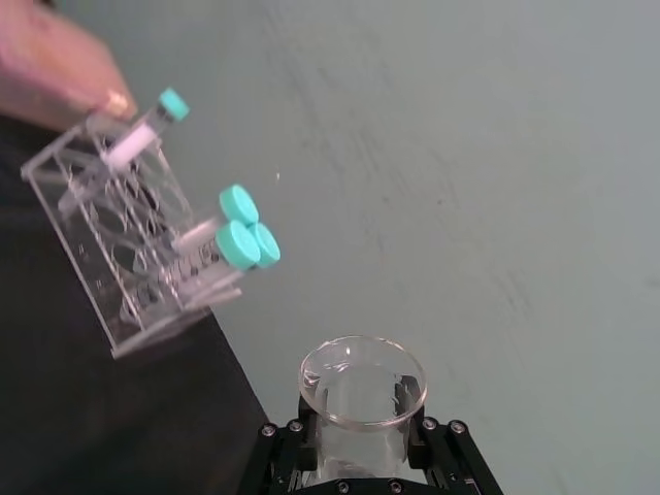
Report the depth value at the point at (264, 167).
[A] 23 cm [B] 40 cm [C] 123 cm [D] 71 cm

[D]

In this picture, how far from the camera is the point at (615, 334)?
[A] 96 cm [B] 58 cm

[B]

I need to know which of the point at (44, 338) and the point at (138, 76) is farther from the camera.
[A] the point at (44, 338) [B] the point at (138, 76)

[B]

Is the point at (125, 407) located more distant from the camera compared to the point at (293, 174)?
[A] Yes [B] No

[B]

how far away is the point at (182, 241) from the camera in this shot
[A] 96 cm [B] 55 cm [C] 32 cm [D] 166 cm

[C]

